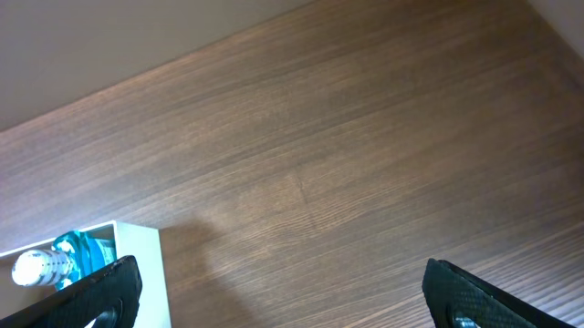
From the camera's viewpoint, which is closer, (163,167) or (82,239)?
(82,239)

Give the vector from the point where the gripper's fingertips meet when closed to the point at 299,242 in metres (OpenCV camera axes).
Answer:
(0.015, 0.077, 0.321)

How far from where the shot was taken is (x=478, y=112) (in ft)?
1.486

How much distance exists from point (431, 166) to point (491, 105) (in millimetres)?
143

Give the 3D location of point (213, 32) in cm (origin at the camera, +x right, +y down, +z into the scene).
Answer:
(-13.4, -23.3, 52.4)

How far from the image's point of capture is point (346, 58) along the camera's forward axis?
1.660ft

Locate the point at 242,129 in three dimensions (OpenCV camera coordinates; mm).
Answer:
(-76, -54, 482)

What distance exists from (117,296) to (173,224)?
38.6 centimetres

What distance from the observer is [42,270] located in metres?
0.261

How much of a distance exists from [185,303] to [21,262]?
0.664 feet

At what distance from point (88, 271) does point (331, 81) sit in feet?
1.380

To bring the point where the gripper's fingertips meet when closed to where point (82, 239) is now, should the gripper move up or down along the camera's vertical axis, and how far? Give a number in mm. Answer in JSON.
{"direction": "down", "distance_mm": 48}

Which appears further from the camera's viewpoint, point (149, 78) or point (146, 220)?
point (149, 78)

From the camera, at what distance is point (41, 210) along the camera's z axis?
470 mm

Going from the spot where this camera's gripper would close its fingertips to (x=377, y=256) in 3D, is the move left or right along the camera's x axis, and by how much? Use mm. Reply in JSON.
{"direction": "right", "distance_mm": 120}

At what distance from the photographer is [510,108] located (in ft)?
1.476

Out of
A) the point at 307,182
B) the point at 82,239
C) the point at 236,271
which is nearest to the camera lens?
the point at 82,239

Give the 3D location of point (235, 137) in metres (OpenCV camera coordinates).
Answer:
(-0.086, -0.042, 0.478)

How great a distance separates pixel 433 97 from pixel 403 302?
1.009ft

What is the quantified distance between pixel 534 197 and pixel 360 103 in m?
0.275

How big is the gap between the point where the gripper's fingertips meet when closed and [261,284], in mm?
337

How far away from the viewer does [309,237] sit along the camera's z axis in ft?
1.367

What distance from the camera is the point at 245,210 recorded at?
438mm

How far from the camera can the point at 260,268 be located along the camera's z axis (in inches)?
16.14

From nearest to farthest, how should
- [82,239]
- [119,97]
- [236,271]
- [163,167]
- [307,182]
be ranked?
[82,239], [236,271], [307,182], [163,167], [119,97]

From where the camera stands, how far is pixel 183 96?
0.513m

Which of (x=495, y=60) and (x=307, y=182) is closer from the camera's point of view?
(x=307, y=182)
